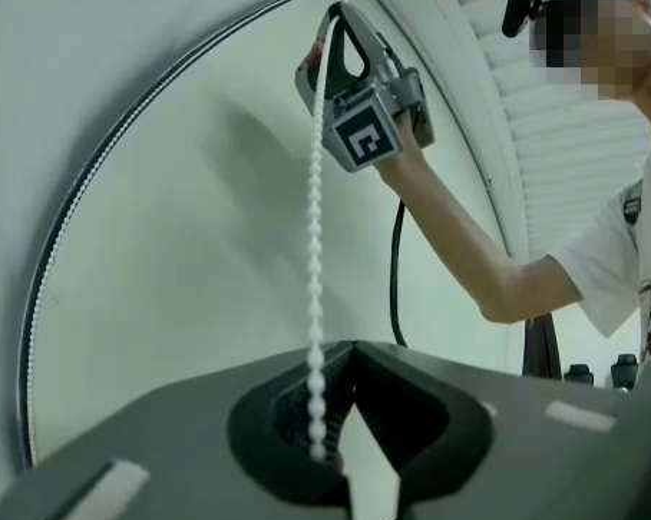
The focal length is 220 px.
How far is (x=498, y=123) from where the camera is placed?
97.9 centimetres

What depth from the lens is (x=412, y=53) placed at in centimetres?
69.6

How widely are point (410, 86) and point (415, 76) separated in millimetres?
15

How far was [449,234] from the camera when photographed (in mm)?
239

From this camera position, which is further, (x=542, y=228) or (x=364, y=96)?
(x=542, y=228)

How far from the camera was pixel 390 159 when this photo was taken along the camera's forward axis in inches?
8.64

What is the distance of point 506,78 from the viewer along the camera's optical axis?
0.788 meters

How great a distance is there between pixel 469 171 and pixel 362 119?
1288 mm

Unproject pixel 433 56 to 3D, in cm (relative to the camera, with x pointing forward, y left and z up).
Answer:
(70.5, -50.0, 99.2)

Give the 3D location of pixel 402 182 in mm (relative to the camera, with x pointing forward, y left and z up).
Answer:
(233, -89, 91)

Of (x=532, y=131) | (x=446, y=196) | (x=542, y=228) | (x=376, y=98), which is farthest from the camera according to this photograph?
(x=542, y=228)

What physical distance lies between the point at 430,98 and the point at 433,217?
93.1 centimetres

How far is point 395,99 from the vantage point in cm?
17.6

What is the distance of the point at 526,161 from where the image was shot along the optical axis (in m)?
1.236

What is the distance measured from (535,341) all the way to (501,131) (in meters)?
2.364

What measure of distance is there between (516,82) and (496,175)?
700 millimetres

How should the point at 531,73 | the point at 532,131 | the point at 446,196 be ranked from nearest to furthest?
the point at 446,196 → the point at 531,73 → the point at 532,131

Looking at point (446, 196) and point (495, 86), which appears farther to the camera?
point (495, 86)

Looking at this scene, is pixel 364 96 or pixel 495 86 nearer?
pixel 364 96

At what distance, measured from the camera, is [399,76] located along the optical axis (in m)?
0.179

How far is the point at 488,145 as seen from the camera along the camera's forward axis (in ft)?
3.532

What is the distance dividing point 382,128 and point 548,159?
6.922ft

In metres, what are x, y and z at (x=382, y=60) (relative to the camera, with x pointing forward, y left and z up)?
(0.171, -0.055, 0.213)
